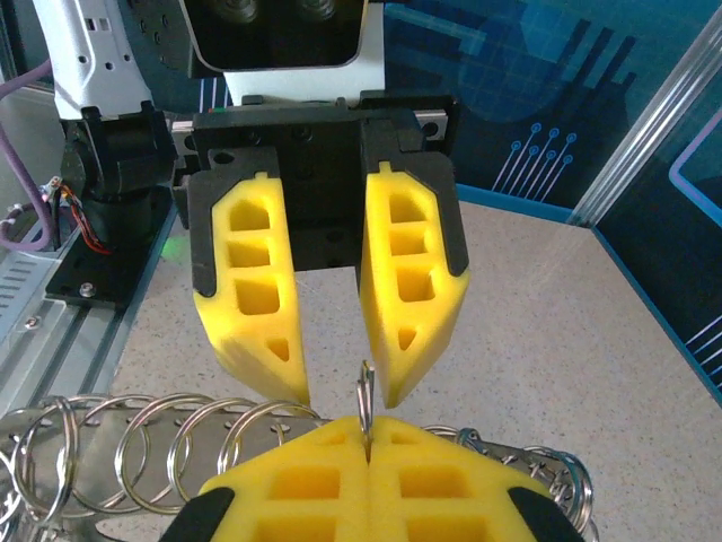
Input: Does the camera see the point at 671,103 from a shorter distance than the point at 295,186? True or false?
Output: false
Input: How far is the point at 513,399 away from the point at 575,96 (cm)?
Output: 54.9 cm
Input: closest to cam between the point at 61,210 and the point at 359,471?
Output: the point at 359,471
Input: Which has the lower depth value, the point at 329,198 or the point at 513,399?
Output: the point at 329,198
Input: please estimate depth for the point at 575,96
Measure in cm.
Output: 74.2 cm
